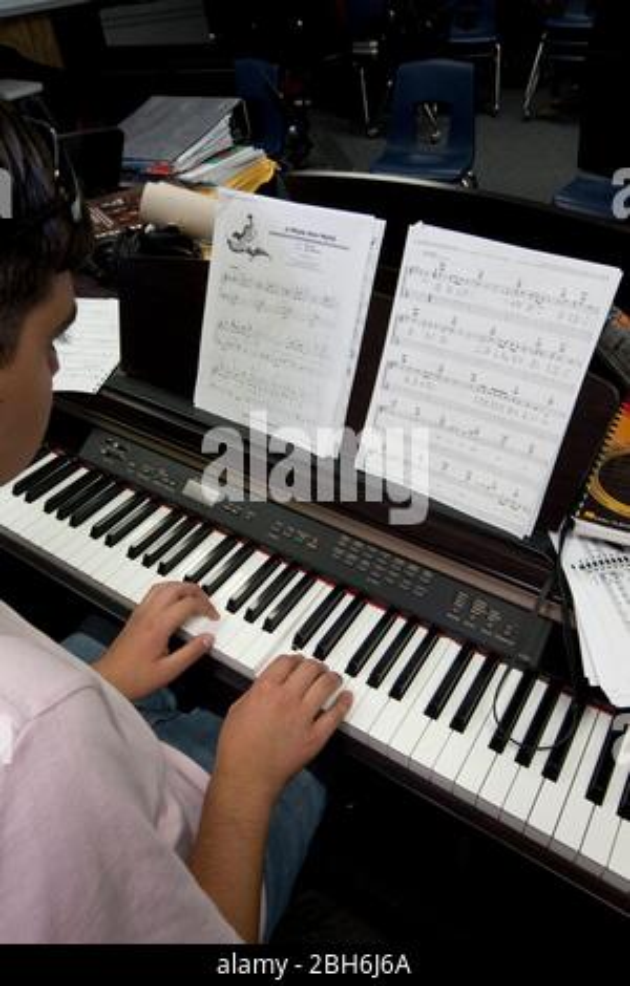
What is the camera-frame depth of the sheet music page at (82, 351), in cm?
153.7
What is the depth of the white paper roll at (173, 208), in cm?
151.8
